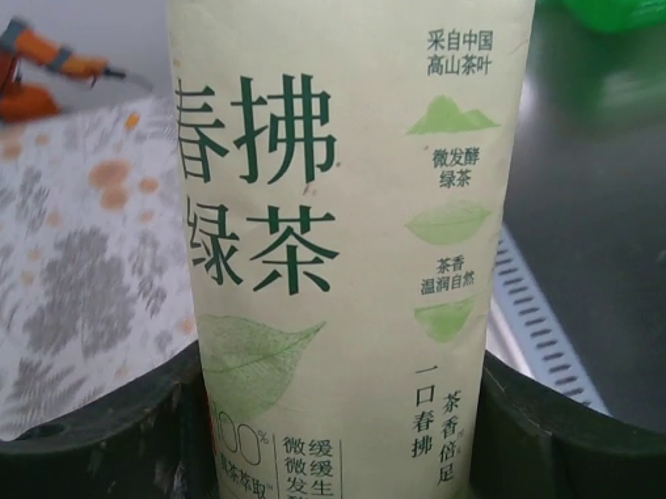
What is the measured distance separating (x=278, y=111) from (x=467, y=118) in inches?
1.03

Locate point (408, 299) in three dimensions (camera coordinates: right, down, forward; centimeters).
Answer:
(1.1, 0.7, 7.5)

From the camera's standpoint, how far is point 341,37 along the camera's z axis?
6.3 centimetres

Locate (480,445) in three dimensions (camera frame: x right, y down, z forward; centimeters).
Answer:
(2.9, 3.9, 9.9)

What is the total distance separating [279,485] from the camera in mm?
88

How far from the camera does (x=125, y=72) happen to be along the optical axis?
0.706 m

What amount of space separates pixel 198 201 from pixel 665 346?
1.510 ft

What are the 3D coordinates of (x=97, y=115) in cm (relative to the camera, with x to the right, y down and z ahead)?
(-29.5, -16.7, 65.0)

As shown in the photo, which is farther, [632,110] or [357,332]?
[632,110]

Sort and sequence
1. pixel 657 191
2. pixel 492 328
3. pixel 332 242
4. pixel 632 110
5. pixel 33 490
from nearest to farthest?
pixel 33 490, pixel 332 242, pixel 492 328, pixel 657 191, pixel 632 110

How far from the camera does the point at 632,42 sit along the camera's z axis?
0.652m

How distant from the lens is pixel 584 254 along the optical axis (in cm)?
47.5

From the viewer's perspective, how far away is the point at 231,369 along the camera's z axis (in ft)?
0.274

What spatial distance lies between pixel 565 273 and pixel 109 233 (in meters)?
0.452

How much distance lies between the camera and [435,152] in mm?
71

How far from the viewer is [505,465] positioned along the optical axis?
0.085 meters

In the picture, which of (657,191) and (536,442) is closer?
(536,442)

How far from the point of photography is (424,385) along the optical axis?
81mm

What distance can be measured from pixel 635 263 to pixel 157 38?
0.623 metres

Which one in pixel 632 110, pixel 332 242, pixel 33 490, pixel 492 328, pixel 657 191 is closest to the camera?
pixel 33 490

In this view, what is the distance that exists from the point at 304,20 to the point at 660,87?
0.681 meters

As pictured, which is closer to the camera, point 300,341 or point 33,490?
point 33,490

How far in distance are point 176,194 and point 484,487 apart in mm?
515
